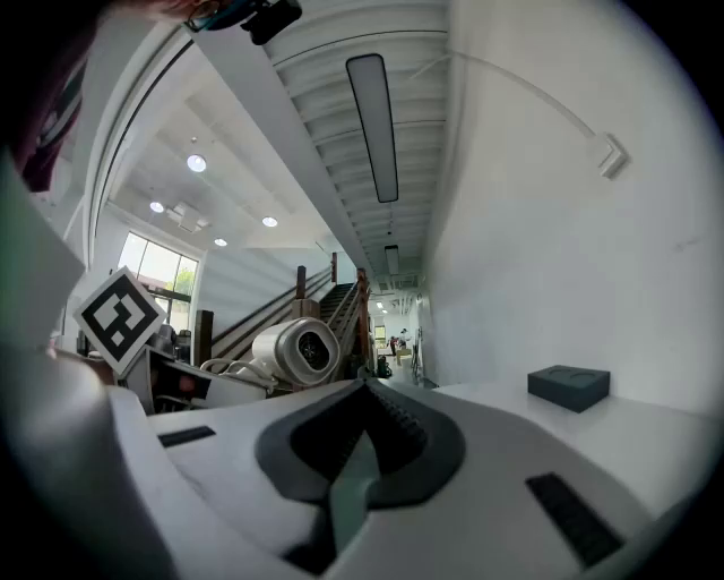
**So how far away from us is point (322, 359) in this picture? Tell me briefly.**
Roughly 0.18 m from the viewpoint.

**How far is the point seen at (296, 350) from me, looking through this camera? Answer in a sentence.**
I'd say 0.15 m.

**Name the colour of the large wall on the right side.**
White

**how far away is point (290, 273) from the camera in this shot
Tell me briefly.**
Maybe 3.50 m.

**Quick one: depth of point (462, 361)? Tell me briefly.**
Close to 1.51 m.

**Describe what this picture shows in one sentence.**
A fisheye view from a gripper shows a bright white room with a staircase, a rounded white device, a black-and-white square marker and a dark block on a white surface near a wall.

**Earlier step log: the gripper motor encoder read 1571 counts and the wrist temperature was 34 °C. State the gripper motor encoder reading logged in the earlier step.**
1571 counts

